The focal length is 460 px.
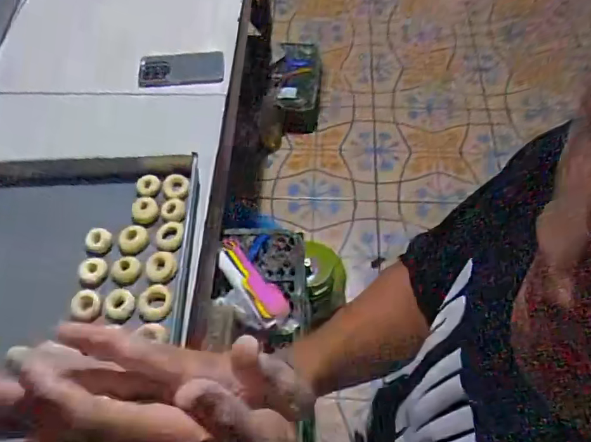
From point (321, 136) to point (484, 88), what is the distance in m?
0.822

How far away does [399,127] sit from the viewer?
2036 millimetres

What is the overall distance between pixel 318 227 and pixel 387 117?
0.623 meters

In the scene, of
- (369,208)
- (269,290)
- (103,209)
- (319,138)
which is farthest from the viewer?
(319,138)

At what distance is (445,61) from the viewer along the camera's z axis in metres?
2.181

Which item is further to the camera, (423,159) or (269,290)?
(423,159)

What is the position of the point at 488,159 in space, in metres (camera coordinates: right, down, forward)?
(0.859, -0.272, 2.050)

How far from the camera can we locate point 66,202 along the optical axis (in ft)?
2.897

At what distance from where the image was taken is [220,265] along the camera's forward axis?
85.1cm

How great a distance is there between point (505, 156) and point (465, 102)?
32.8 cm

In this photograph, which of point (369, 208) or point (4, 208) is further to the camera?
point (369, 208)

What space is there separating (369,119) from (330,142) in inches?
7.78

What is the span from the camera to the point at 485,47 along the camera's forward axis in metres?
2.203

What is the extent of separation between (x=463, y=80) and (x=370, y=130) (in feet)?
1.845

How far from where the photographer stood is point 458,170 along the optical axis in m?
1.986

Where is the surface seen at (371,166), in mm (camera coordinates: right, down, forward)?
(323, -231, 1945)

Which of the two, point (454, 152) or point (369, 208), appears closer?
point (369, 208)

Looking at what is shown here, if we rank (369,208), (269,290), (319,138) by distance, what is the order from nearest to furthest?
1. (269,290)
2. (369,208)
3. (319,138)

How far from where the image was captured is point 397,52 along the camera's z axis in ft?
6.986

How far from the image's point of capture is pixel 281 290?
833 mm

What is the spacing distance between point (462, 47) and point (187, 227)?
1949 mm

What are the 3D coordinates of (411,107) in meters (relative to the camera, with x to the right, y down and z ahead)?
(0.523, -0.508, 2.073)

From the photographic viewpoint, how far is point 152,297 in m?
0.641
